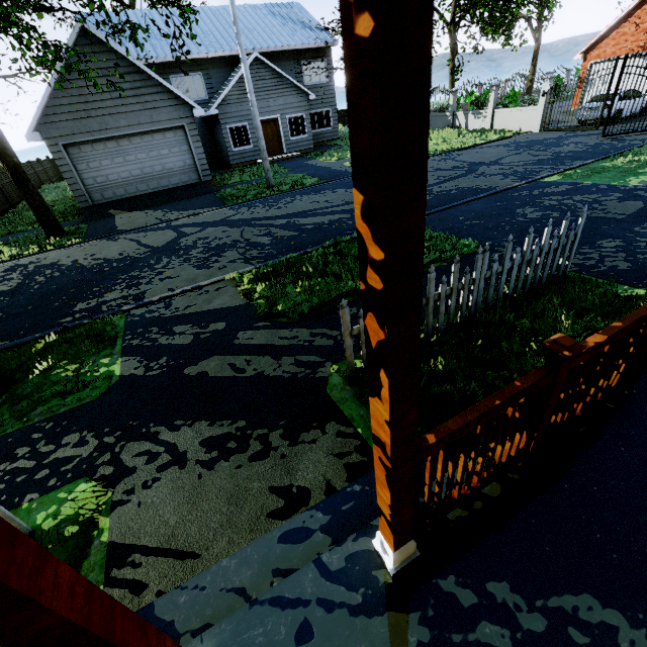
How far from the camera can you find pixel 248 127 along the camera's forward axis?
67.3 feet

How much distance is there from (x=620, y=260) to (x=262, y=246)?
24.2 feet

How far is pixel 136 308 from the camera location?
6562 mm

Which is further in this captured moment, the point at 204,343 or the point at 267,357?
the point at 204,343

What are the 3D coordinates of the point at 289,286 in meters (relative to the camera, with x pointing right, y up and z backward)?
(-0.63, 0.69, -6.05)

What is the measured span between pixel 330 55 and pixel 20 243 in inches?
916

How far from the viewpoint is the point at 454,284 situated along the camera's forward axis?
391 cm

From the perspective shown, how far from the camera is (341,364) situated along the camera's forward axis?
164 inches

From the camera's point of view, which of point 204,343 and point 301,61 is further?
point 301,61

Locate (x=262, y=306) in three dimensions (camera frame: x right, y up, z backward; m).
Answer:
(-1.09, 0.30, -5.75)

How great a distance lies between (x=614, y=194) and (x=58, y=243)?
17.1 metres

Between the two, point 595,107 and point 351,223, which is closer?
point 351,223

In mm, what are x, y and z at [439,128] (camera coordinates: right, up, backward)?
(8028, 13498, -22438)

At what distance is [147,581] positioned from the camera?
2.37m

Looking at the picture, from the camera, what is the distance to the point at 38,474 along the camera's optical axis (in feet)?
11.0

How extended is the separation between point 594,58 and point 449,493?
31.3 meters

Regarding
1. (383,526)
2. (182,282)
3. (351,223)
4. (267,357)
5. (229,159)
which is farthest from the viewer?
(229,159)

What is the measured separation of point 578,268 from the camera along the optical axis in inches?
208

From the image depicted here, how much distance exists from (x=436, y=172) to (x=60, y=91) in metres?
15.2

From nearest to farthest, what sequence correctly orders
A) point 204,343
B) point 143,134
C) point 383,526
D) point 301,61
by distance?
point 383,526
point 204,343
point 143,134
point 301,61

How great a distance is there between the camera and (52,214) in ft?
39.4

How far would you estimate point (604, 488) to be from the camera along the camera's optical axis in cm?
209

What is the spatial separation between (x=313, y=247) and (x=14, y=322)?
6.65m
